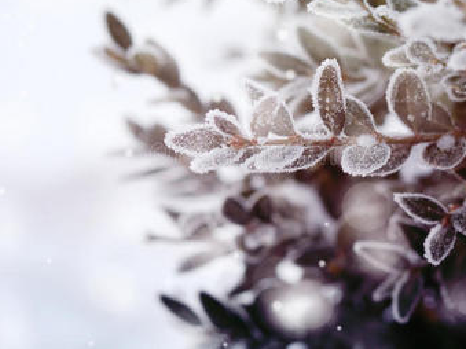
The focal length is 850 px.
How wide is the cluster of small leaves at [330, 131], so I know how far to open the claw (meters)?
I'd put it at 0.025 m.
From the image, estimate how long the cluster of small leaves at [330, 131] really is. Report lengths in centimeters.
About 6.5 cm, I think.
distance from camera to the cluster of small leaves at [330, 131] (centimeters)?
About 18.8 cm.
